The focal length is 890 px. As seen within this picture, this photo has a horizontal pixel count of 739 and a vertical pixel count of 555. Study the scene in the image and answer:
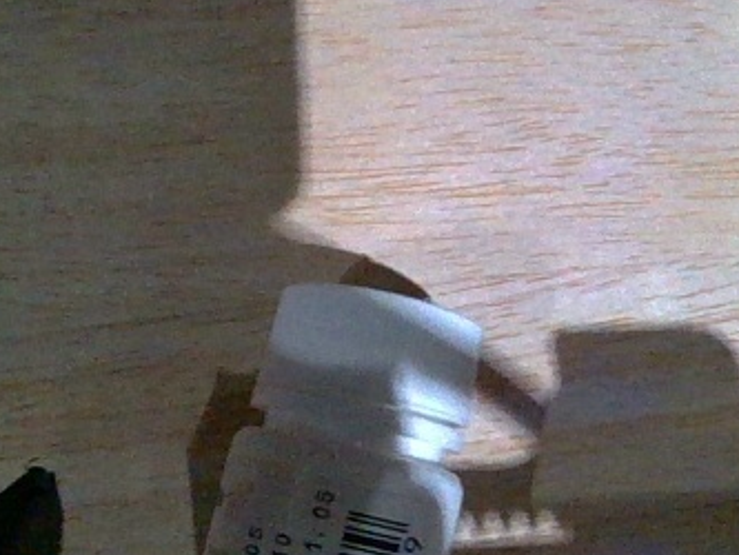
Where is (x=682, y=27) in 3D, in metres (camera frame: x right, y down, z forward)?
(0.049, -0.039, 0.140)

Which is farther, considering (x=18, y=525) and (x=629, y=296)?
(x=629, y=296)

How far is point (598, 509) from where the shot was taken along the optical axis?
0.409 feet

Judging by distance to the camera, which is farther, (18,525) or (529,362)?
(529,362)

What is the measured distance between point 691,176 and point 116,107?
86mm

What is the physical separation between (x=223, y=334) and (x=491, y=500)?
1.74 inches

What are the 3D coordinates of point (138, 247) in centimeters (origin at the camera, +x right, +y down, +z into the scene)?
(-3.3, -0.4, 12.5)

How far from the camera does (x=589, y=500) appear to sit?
125mm

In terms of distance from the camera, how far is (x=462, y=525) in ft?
0.40

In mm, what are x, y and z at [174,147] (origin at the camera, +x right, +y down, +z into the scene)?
(-28, -19, 128)

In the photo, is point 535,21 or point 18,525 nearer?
point 18,525

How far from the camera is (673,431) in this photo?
0.419ft

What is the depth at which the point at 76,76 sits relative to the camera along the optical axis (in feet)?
0.42

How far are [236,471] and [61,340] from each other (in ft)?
0.12

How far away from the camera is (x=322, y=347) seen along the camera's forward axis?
0.331 feet

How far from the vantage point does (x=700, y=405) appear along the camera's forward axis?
12.9 centimetres

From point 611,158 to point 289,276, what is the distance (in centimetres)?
5.1

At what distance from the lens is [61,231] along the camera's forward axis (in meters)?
0.12

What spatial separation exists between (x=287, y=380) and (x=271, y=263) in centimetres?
2.9

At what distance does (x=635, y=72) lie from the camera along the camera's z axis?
0.14 meters

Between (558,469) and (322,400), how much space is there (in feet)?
0.14
